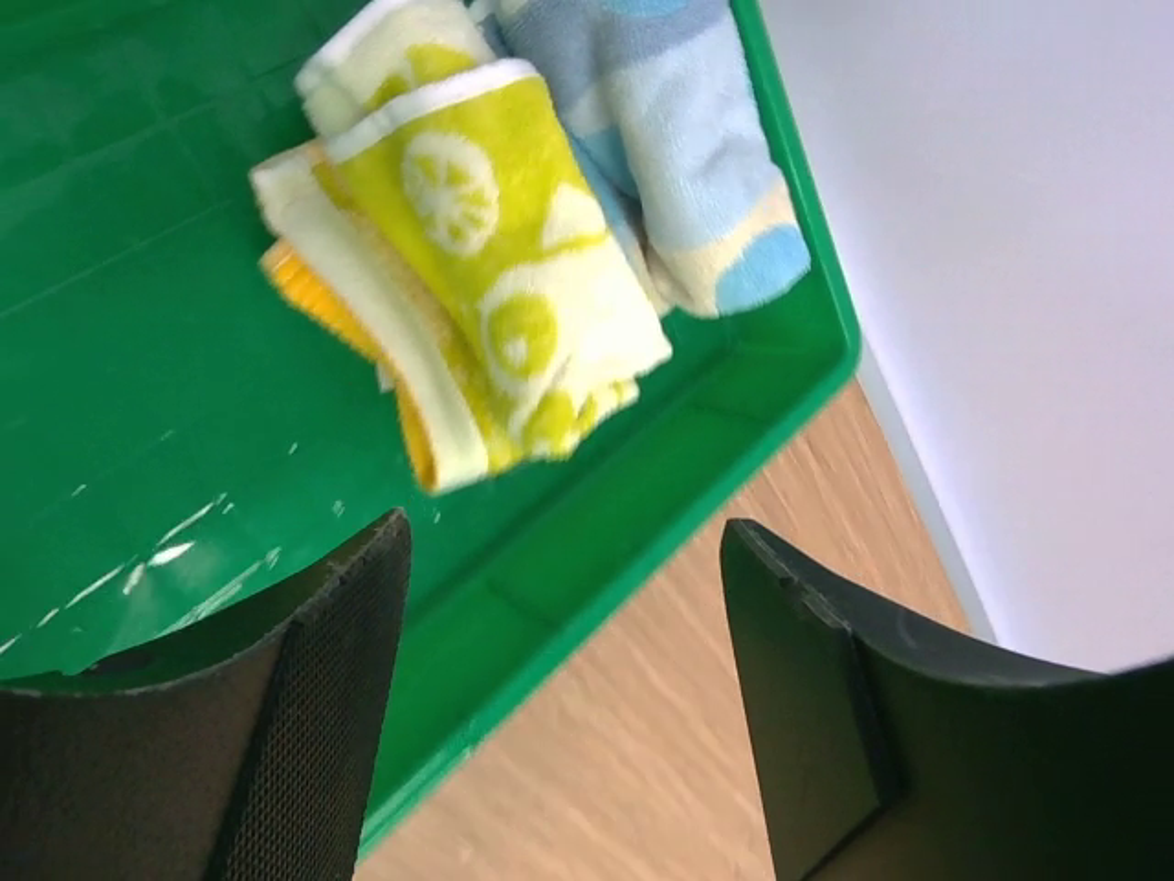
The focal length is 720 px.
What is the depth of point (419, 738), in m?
0.226
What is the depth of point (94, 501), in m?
0.210
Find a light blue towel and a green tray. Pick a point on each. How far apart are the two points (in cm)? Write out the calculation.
Light blue towel: pixel (646, 74), depth ~ 22.1 cm
Green tray: pixel (197, 441), depth ~ 22.3 cm
Difference across the image ~ 18.0 cm
Depth difference = 22.3 - 22.1 = 0.2 cm
Distance = sqrt(difference across the image**2 + depth difference**2) = sqrt(18.0**2 + 0.2**2) = 18.0 cm
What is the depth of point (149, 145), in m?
0.205
